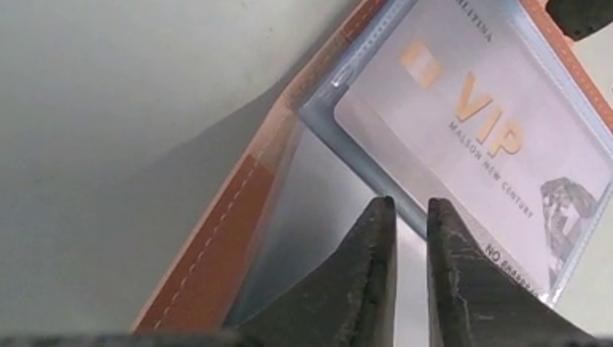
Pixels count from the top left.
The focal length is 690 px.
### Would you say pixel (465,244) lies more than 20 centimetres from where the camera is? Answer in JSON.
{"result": false}

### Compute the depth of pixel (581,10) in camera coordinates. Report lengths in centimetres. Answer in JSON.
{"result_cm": 16.9}

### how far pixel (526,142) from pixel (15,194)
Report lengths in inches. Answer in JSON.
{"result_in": 4.8}

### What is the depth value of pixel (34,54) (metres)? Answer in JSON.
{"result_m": 0.137}

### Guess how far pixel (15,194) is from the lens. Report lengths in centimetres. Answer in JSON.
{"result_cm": 13.6}

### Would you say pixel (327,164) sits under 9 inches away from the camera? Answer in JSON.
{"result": true}

